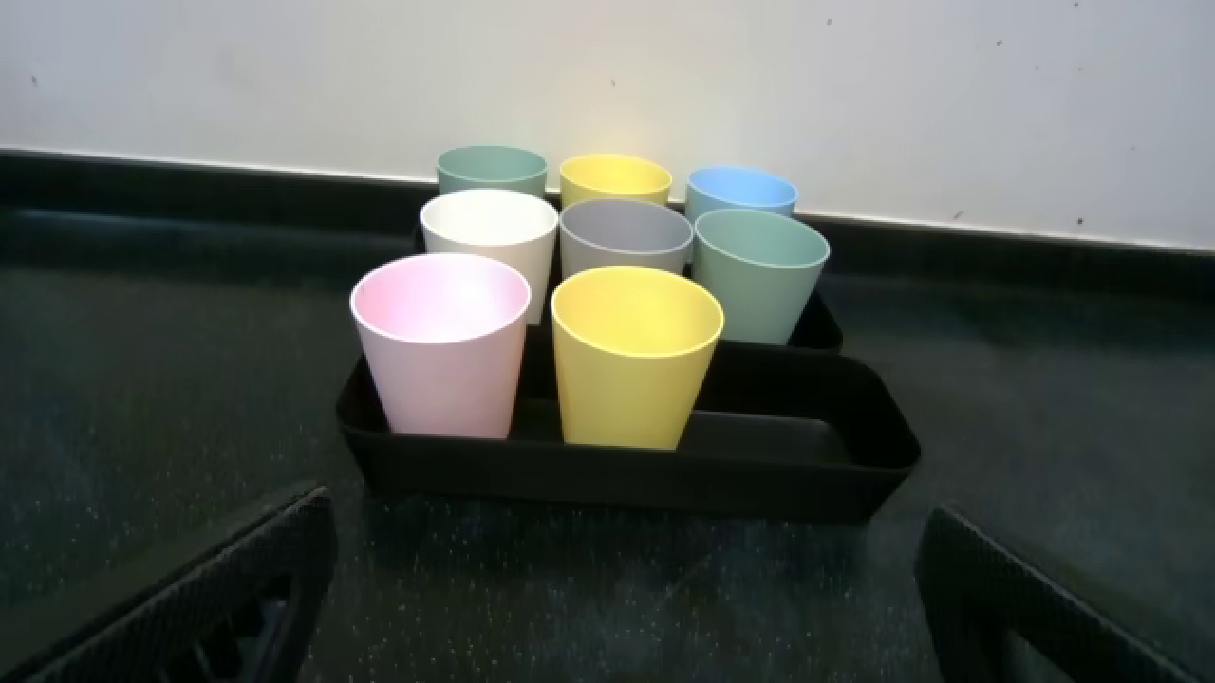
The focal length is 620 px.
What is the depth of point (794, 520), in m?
0.28
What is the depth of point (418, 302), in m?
0.29
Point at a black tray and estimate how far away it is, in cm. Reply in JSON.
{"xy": [800, 446], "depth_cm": 32.4}
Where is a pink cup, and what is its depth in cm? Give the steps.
Position in the image: (437, 302)
Opposite edges: (433, 432), (443, 254)
Size in pixels = √((443 - 433)² + (432 - 254)²) = 178 px
Physical size ≈ 8.4 cm
Distance from the camera = focal length × physical size / size in pixels = 620 × 8.4 / 178 = 29.3 cm
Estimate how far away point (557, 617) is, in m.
0.23
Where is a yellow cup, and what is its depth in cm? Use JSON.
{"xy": [638, 319], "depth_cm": 29.8}
